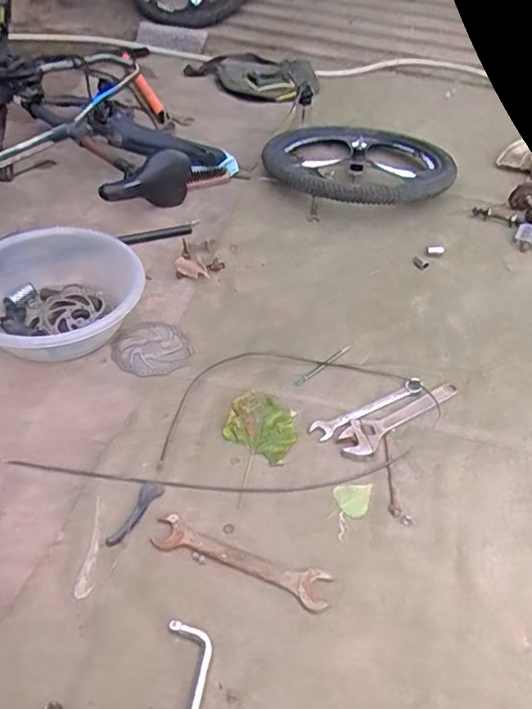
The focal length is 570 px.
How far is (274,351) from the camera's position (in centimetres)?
109.6

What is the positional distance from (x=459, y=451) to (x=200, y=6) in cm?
162.6

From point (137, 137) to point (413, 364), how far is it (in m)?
0.873

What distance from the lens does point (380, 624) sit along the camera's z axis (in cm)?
77.0

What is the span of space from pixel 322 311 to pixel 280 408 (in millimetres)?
269

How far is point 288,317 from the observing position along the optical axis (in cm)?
116.2

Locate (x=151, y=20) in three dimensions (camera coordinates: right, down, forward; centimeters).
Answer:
(-36.5, -106.8, 181.3)

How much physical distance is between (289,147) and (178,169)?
349 millimetres

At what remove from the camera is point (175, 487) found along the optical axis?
89.9 centimetres

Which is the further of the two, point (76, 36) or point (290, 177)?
point (76, 36)

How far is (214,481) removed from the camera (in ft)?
2.988

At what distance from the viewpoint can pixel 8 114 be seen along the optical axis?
134.1 cm

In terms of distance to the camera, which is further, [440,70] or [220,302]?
[440,70]

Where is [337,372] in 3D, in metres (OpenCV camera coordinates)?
(0.137, 0.035, 1.084)

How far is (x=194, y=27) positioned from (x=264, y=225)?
2.990 ft

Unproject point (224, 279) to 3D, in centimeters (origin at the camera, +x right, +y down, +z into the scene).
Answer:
(-8.9, -16.2, 122.8)

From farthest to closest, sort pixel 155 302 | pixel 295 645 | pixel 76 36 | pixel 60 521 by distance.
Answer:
pixel 76 36 > pixel 155 302 > pixel 60 521 > pixel 295 645

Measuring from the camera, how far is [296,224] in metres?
1.369

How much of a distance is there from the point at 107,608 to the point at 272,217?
94.0 centimetres

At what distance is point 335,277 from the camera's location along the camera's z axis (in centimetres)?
125.7

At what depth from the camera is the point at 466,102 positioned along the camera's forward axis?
5.915ft

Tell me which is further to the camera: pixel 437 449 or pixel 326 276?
pixel 326 276

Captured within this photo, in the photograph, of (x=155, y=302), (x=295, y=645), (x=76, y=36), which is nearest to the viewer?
(x=295, y=645)
